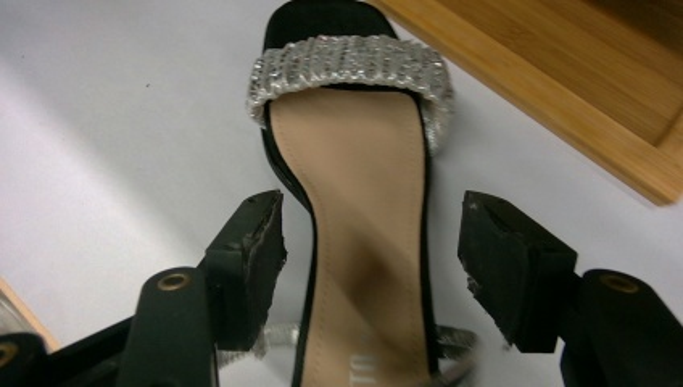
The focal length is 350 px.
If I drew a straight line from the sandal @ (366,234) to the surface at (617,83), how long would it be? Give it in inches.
6.6 in
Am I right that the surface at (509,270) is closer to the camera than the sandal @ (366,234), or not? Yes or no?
yes
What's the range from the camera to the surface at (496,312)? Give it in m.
0.082 m
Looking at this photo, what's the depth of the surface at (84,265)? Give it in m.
0.179 m
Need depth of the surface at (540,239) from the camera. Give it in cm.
7.2 cm
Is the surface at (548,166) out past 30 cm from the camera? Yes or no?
no
